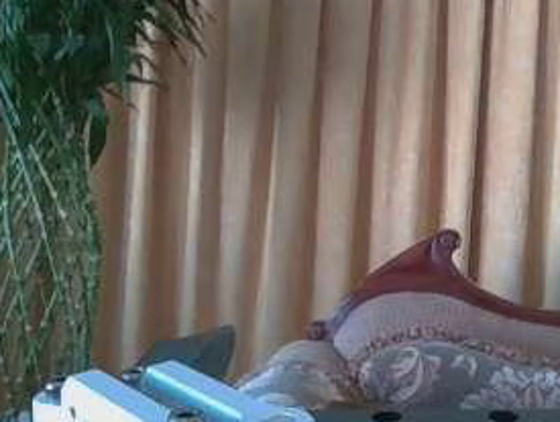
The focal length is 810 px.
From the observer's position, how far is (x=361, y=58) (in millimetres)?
2568

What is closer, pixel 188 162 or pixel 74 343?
pixel 74 343

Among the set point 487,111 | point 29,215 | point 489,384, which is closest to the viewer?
point 489,384

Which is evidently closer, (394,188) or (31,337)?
(31,337)

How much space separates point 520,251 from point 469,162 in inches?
12.78

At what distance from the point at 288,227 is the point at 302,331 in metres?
0.344

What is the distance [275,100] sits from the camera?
8.658ft

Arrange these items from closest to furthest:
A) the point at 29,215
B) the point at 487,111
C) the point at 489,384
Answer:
the point at 489,384 → the point at 29,215 → the point at 487,111

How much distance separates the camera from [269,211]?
2.681 m

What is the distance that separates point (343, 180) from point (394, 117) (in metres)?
0.263

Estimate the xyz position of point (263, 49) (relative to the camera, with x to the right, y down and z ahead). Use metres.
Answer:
(-0.050, -0.529, 2.631)

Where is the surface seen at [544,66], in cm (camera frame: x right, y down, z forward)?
(83.5, -45.6, 243.0)

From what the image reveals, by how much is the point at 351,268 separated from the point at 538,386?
0.964m

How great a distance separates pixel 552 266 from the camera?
2472mm

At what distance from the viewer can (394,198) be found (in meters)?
2.564

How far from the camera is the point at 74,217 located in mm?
2094

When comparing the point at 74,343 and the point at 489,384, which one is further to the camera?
the point at 74,343

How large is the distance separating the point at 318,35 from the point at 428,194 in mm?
628

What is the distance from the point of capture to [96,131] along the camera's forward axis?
88.86 inches

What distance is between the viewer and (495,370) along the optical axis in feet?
5.748

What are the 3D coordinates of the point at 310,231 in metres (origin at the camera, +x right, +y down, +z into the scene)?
(0.106, 0.065, 2.675)

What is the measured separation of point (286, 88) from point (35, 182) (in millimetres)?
904

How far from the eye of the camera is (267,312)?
2.708 meters
